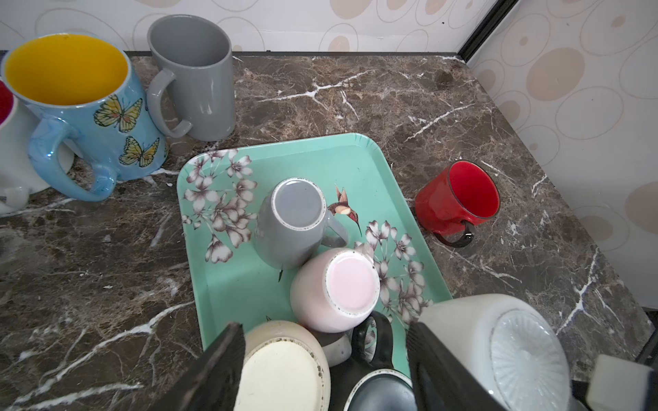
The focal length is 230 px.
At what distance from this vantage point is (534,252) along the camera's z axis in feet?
1.408

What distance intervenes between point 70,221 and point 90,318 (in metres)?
0.102

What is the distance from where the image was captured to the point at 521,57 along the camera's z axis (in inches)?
23.36

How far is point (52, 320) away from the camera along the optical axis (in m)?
0.216

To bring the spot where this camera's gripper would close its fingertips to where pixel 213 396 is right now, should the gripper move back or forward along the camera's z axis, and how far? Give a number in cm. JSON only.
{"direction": "back", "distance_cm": 2.4}

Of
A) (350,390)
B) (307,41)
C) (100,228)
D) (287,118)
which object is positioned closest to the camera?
(350,390)

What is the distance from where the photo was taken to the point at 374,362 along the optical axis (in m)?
0.201

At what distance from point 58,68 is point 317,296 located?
306 mm

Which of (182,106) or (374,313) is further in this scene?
(182,106)

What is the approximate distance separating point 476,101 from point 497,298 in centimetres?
54.8

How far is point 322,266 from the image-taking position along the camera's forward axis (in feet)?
0.668

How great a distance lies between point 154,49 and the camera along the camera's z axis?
0.226 m

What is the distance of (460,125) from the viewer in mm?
519

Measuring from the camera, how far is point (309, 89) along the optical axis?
0.430m

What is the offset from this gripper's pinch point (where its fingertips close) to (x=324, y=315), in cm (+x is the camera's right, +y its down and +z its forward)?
(-0.2, 3.8, 10.3)

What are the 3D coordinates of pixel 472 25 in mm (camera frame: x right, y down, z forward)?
(402, -460, 629)

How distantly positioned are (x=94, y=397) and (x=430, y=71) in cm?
76.1

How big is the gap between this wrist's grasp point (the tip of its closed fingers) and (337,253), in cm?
11.2

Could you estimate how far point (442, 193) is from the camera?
0.324m

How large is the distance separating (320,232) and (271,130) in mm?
216

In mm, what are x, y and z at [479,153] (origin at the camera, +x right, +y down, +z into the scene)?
(333, -106, 499)

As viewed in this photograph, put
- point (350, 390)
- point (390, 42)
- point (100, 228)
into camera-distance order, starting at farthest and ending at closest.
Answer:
1. point (390, 42)
2. point (100, 228)
3. point (350, 390)

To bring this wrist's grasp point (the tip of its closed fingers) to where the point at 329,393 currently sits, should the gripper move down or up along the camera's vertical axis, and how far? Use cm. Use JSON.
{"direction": "down", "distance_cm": 8.4}

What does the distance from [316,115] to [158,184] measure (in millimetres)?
261

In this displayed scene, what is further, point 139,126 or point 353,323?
point 139,126

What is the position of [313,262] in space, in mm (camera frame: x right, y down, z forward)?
(-12, 52, 223)
